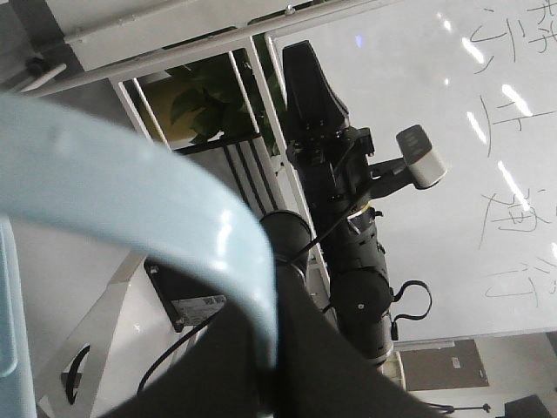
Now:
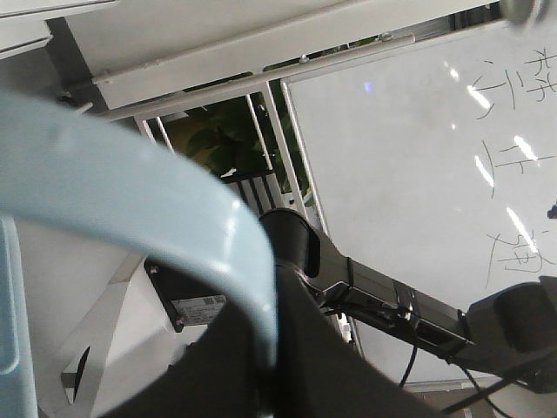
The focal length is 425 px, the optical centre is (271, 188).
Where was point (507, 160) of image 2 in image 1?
[505, 117]
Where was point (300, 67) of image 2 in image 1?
[286, 19]
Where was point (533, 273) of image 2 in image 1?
[528, 233]
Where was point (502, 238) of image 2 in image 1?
[497, 198]
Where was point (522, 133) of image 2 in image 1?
[521, 88]
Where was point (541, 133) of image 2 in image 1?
[542, 87]
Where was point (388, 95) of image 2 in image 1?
[381, 49]
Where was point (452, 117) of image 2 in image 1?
[449, 72]
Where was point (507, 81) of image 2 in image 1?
[508, 31]
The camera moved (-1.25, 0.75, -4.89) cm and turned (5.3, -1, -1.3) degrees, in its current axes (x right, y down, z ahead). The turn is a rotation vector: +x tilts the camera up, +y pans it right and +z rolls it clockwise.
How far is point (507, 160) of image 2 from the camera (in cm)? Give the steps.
Match in image 1: (505, 117)
Lens distortion: small
Corrected for the turn = (505, 117) rotated by (-5.3, 1, 1.3) degrees = (513, 162)
Disparity in x = 513 - 507 = 6 px, too small to triangulate
Estimated depth: about 108.0 cm
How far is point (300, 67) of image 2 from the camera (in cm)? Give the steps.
Match in image 1: (286, 19)
Lens distortion: small
Corrected for the turn = (286, 19) rotated by (-5.3, 1, 1.3) degrees = (296, 63)
Disparity in x = 296 - 300 = -4 px, too small to triangulate
Estimated depth: about 111.3 cm
